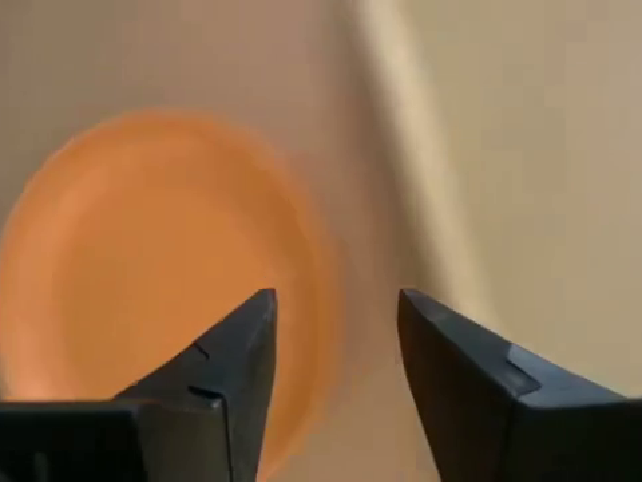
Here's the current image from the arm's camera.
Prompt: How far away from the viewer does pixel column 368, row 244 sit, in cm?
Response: 27.1 centimeters

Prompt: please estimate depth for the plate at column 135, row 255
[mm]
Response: 311 millimeters

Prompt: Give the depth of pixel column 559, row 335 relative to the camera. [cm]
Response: 23.2 centimeters

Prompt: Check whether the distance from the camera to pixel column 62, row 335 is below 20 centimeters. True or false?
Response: false

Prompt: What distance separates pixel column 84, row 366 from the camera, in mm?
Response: 320 millimeters

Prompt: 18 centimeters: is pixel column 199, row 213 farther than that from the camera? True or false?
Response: true

